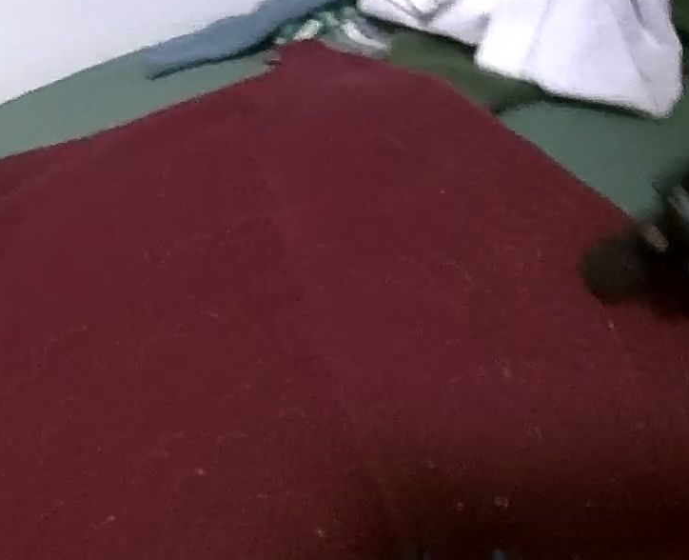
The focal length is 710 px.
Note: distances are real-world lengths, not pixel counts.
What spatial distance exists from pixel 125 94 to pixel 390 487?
0.428 meters

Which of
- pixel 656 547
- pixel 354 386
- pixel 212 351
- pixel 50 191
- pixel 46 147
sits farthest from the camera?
pixel 46 147

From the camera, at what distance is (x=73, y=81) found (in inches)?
22.68

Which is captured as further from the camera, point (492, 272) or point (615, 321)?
point (492, 272)

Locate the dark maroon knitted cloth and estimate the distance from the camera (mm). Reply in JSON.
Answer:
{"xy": [226, 330], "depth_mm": 265}

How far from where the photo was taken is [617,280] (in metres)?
0.218

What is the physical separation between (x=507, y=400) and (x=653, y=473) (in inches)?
1.94

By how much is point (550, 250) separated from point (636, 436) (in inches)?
3.42

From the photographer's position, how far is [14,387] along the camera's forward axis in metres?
0.264

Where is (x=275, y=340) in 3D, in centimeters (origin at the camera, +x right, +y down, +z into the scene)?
(-2.5, 2.1, 25.5)

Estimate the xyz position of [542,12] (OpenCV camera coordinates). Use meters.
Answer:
(0.115, -0.169, 0.404)

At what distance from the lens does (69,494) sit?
0.218m

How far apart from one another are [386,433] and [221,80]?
0.368m

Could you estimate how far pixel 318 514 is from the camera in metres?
0.192

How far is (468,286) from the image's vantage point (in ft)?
0.810

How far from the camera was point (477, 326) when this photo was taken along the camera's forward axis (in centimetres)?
23.2

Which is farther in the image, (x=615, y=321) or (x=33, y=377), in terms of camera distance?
(x=33, y=377)

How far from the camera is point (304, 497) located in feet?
0.651
